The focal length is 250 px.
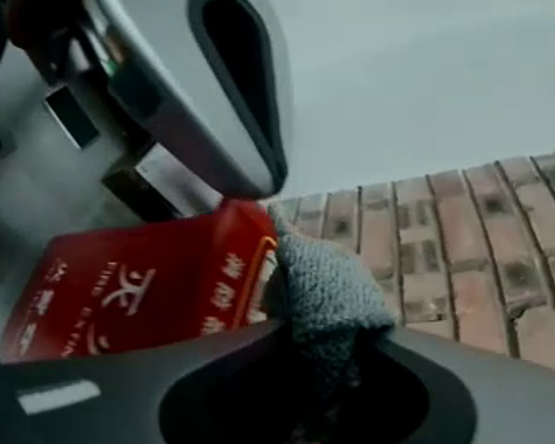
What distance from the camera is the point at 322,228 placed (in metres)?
0.410

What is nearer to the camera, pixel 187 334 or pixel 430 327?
pixel 187 334

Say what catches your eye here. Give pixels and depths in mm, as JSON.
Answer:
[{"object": "cloth", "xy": [324, 283], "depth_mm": 99}, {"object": "fire extinguisher box", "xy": [136, 276], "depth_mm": 207}]

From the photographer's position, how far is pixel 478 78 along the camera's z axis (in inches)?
10.58

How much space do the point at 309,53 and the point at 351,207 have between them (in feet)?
0.963

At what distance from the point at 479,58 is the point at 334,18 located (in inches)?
10.09

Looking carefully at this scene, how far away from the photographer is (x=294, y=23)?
373mm

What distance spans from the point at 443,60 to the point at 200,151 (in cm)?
40.9

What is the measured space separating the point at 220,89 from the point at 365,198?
1.188ft

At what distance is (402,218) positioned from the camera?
339 mm

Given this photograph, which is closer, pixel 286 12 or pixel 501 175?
pixel 501 175

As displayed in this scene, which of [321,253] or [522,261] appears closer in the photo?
[321,253]

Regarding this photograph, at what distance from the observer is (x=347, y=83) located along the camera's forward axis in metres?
0.358

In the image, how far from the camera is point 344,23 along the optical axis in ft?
1.133

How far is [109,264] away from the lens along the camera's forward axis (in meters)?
0.246

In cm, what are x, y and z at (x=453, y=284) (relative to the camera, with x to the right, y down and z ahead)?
(20.1, 7.9, 24.6)

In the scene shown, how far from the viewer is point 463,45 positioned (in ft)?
0.859

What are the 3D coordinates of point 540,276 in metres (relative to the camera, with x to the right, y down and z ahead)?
(0.288, 0.073, 0.187)
